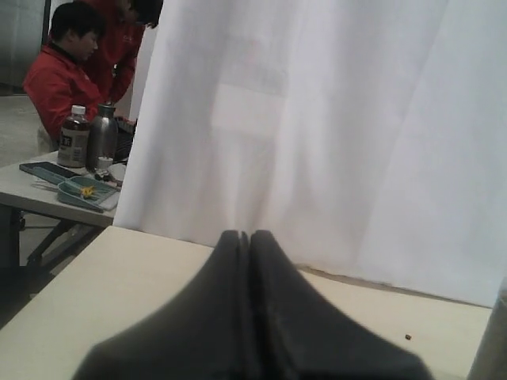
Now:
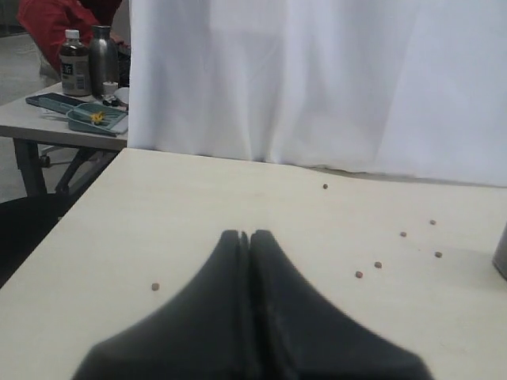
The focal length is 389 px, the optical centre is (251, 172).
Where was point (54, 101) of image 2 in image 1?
[47, 171]
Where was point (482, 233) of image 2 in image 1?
[458, 352]
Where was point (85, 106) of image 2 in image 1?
[78, 179]
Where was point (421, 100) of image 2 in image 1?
[400, 212]
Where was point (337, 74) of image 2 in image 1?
[324, 179]
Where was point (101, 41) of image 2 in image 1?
[104, 119]
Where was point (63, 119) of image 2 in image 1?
[53, 190]
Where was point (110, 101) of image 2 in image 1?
[102, 176]
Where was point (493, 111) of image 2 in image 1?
[467, 229]
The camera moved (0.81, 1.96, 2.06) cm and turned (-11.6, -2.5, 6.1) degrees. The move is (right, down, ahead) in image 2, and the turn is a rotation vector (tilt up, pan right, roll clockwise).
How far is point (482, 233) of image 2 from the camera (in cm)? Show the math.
In image 1: (458, 352)
Lens distortion: small
With the camera's turn undone = (458, 352) rotated by (11.6, 2.5, -6.1) degrees = (480, 244)
Parallax in y = 244 − 233 = 11 px
Pixels from centre = 244 − 172 = 72 px
Depth = (focal length × move down − pixels from centre × move ahead) / parallax = (389 × 1.96 − 72 × 2.06) / 11 = (762.44 − 148.32) / 11 = 614.12 / 11 = 55.8 cm
